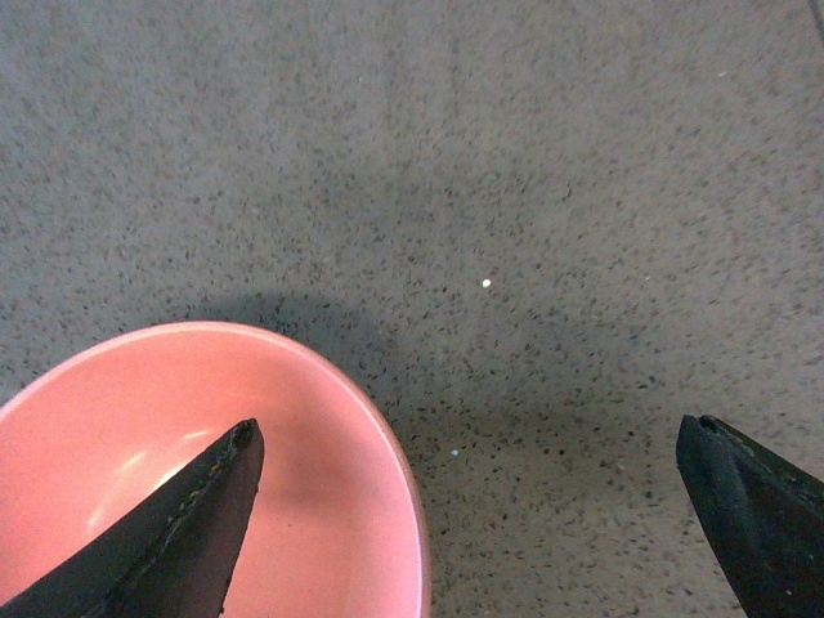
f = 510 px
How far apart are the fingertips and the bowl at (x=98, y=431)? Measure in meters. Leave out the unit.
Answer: 0.130
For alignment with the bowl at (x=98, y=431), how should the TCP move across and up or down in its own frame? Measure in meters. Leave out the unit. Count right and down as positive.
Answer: (-0.111, 0.047)
